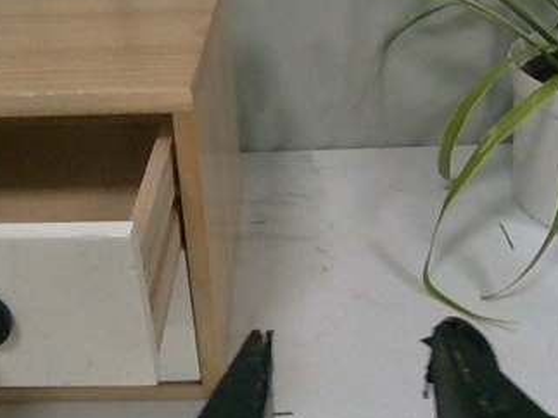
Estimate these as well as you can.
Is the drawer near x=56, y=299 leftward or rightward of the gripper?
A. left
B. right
A

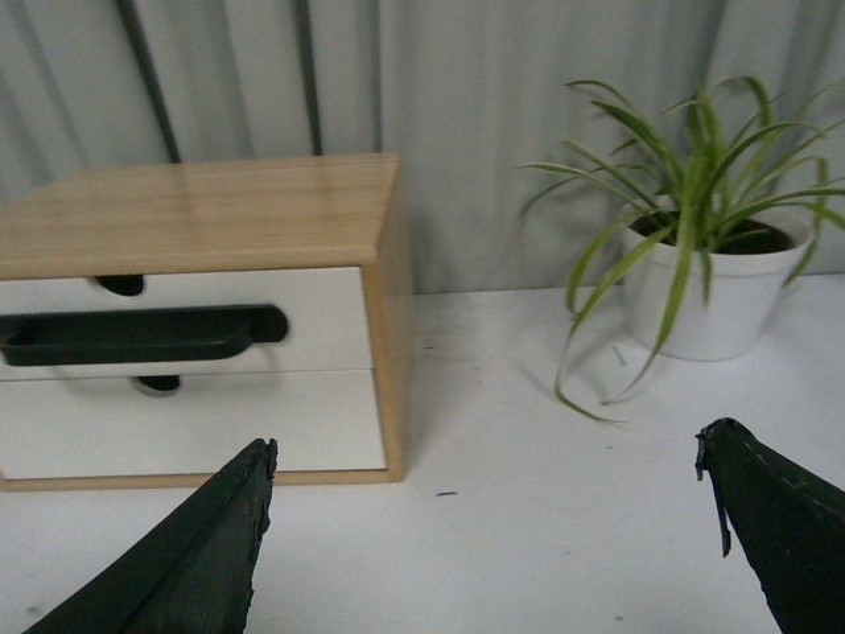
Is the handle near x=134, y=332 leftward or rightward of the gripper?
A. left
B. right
A

